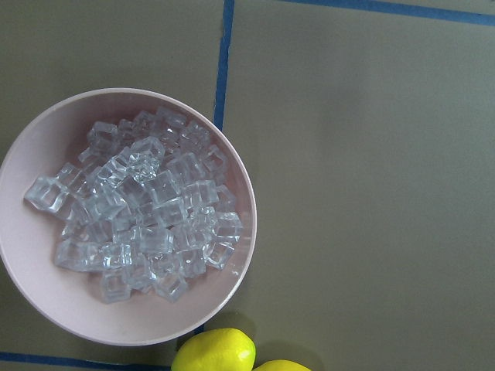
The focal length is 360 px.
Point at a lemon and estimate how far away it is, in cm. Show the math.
Pixel: (220, 349)
Opposite edges: (179, 349), (254, 349)
Apparent size = 254 - 179 = 75 px
Real size ≈ 7.6 cm
Distance = focal length · real size / apparent size = 360 · 7.6 / 75 = 36.5 cm
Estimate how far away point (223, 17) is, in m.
0.35
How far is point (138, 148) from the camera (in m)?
0.31
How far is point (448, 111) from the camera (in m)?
0.36
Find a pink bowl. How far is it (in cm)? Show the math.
Pixel: (66, 295)
Opposite edges: (128, 88), (128, 345)
Apparent size = 345 - 88 = 257 px
Real size ≈ 20.0 cm
Distance = focal length · real size / apparent size = 360 · 20.0 / 257 = 28.0 cm
